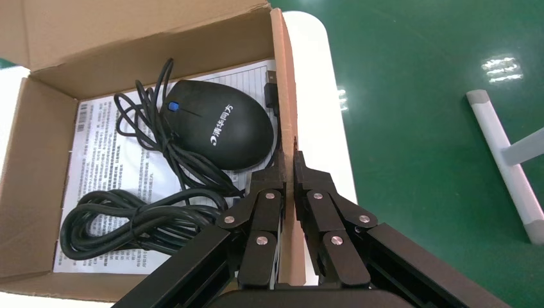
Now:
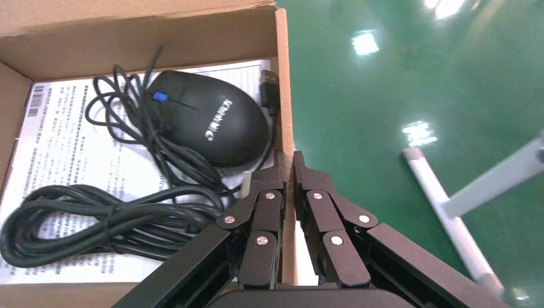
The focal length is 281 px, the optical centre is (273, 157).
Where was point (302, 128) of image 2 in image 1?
[358, 71]
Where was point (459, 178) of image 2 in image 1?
[530, 123]
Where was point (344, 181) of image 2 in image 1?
[398, 125]
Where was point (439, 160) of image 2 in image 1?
[509, 104]
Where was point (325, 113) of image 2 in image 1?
[384, 53]
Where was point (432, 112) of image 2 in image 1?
[511, 47]
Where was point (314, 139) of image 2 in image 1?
[370, 82]
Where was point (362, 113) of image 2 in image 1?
[424, 52]
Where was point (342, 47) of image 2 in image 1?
out of view
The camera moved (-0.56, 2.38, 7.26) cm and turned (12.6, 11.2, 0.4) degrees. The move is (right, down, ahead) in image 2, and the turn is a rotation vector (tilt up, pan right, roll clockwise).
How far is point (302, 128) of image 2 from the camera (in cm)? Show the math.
Same point in image 1: (358, 71)
Lens distortion: small
Corrected for the turn = (358, 71) rotated by (-12.6, -11.2, -0.4) degrees = (298, 137)
Disparity in y = 137 - 128 = 9 px, too small to triangulate
Depth by eye ≈ 100.3 cm
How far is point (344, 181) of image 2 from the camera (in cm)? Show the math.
Same point in image 1: (398, 125)
Lens distortion: small
Corrected for the turn = (398, 125) rotated by (-12.6, -11.2, -0.4) degrees = (337, 187)
Disparity in x = 337 - 344 = -7 px, too small to triangulate
Depth by eye ≈ 90.8 cm
